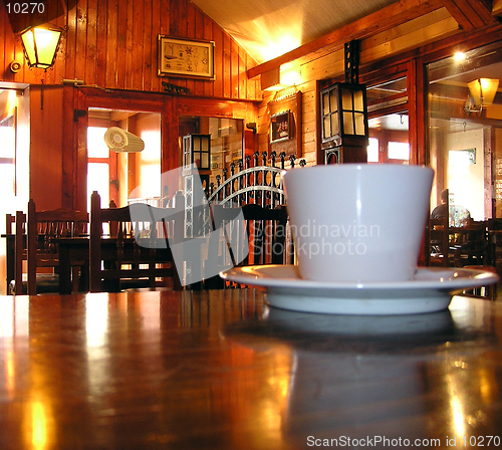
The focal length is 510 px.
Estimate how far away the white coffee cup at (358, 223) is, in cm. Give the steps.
Endpoints: (286, 207), (428, 207)
Physical size ≈ 11.8 cm
Apparent size = 428 − 286 = 142 px
Distance from the camera = focal length × physical size / apparent size = 510 × 11.8 / 142 = 42.4 cm
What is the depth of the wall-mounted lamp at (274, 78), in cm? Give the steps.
Endpoints: (260, 74), (289, 85)
Physical size ≈ 34.5 cm
Apparent size = √((289 − 260)² + (85 − 74)²) = 31 px
Distance from the camera = focal length × physical size / apparent size = 510 × 34.5 / 31 = 567.6 cm
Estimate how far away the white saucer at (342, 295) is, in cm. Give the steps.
Endpoints: (221, 277), (496, 283)
Physical size ≈ 22.9 cm
Apparent size = √((496 − 221)² + (283 − 277)²) = 275 px
Distance from the camera = focal length × physical size / apparent size = 510 × 22.9 / 275 = 42.5 cm
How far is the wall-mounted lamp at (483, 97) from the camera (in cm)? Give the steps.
Endpoints: (467, 84), (498, 84)
Physical size ≈ 22.8 cm
Apparent size = 498 − 467 = 31 px
Distance from the camera = focal length × physical size / apparent size = 510 × 22.8 / 31 = 375.1 cm
